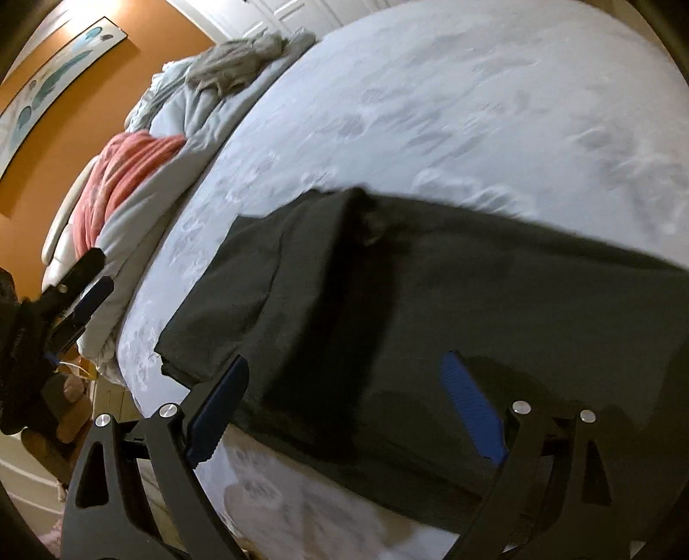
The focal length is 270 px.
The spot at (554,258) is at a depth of 119 millimetres.
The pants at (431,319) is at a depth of 147 millimetres.
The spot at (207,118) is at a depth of 841 millimetres.
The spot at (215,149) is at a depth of 645 millimetres.
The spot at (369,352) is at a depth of 154 millimetres.
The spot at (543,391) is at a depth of 95 millimetres.
